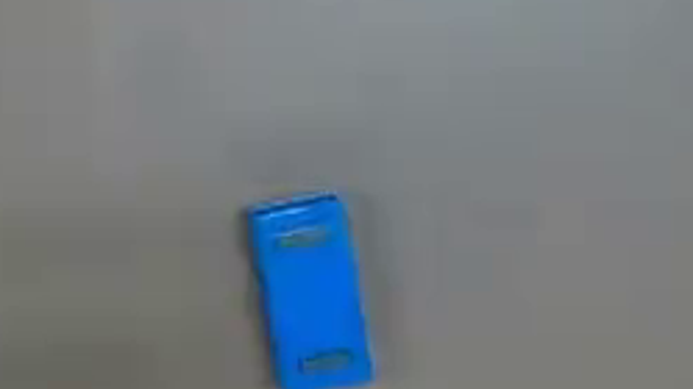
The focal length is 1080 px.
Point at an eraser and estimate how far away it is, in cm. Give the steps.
Position in the image: (304, 295)
Opposite edges: (260, 304), (359, 287)
Apparent size = sqrt((359 - 260)**2 + (304 - 287)**2) = 100 px
True size ~ 5.6 cm
Depth = focal length * true size / apparent size = 1080 * 5.6 / 100 = 60.5 cm
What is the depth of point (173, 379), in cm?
64.1
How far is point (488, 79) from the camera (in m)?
0.62
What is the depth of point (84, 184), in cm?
63.1
